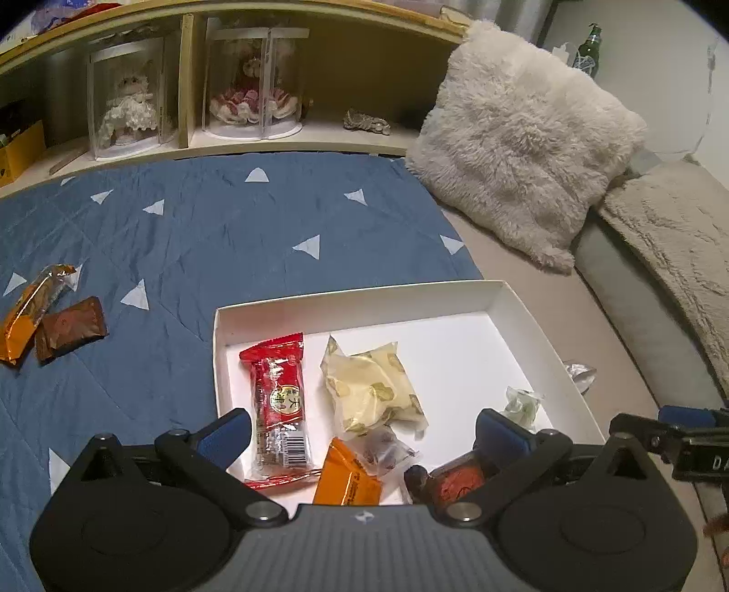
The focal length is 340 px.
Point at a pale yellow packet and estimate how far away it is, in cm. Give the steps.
Position in the image: (370, 389)
Edge pixels: (331, 395), (406, 375)
Span in the image = √((406 - 331)² + (395 - 375)²) = 78 px
True span ≈ 6.7 cm
Depth = focal length · true span / span in the image = 340 · 6.7 / 78 = 29.2 cm
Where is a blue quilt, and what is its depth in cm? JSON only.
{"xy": [173, 241], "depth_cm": 35.2}
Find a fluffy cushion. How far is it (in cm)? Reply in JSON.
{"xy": [522, 142], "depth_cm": 41.5}
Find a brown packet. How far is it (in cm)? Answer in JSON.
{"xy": [79, 319], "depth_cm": 25.7}
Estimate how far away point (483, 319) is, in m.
0.398
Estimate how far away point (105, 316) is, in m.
0.277
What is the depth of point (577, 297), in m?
0.516
